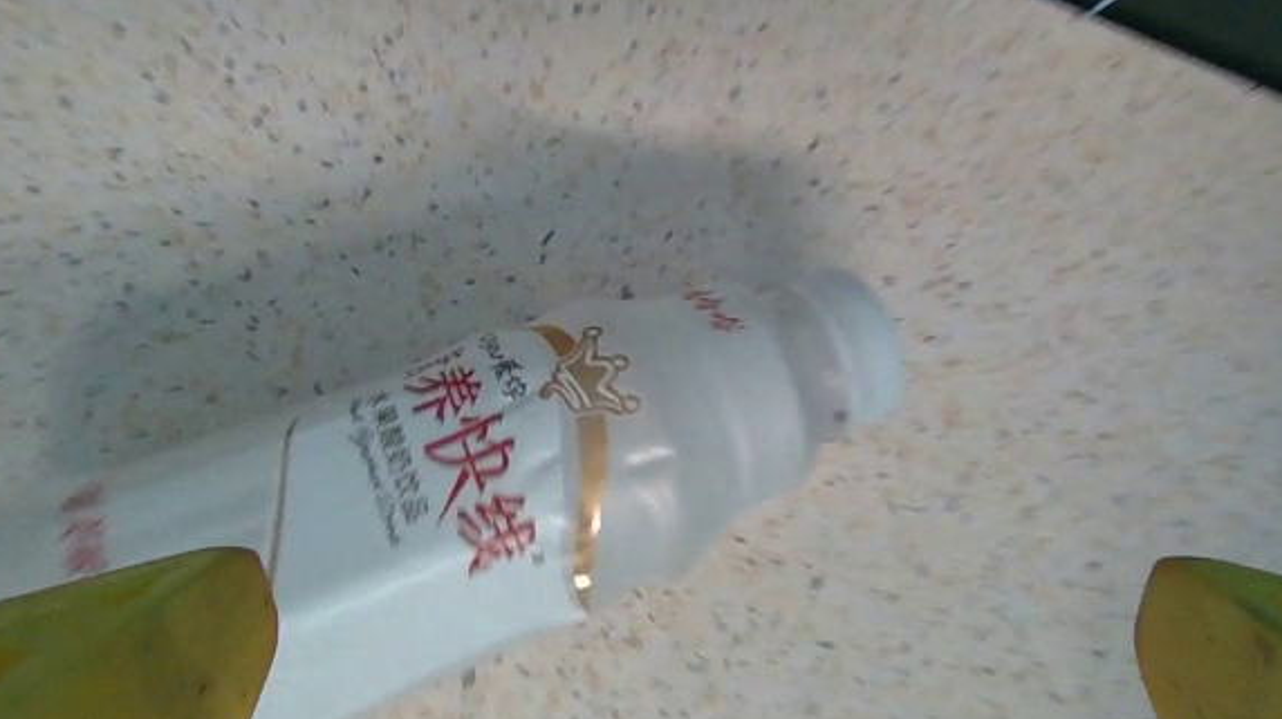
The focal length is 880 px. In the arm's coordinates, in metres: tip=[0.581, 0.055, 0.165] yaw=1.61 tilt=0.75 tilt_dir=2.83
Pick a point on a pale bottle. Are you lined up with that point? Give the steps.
Pale bottle: at (489, 496)
Going straight down, the gripper lands at: (581, 546)
Error right in the picture: about -0.018 m
Error up in the picture: about 0.010 m
Picture right, in the arm's axes = (cos(yaw), sin(yaw)) = (cos(1.61), sin(1.61)) = (-0.039, 0.999)
Picture up, in the arm's axes = (-sin(yaw), cos(yaw)) = (-0.999, -0.039)
Move = error right * picture right + error up * picture up = -0.018 * (-0.039, 0.999) + 0.010 * (-0.999, -0.039) = (-0.009, -0.018) m
Target = tip + move = (0.581, 0.055) + (-0.009, -0.018) = (0.572, 0.037) m
Distance to move = sqrt((-0.009)^2 + (-0.018)^2) = 0.02012 m
Lined up (within 0.02 m)? 0.02012 >= 0.02, so no
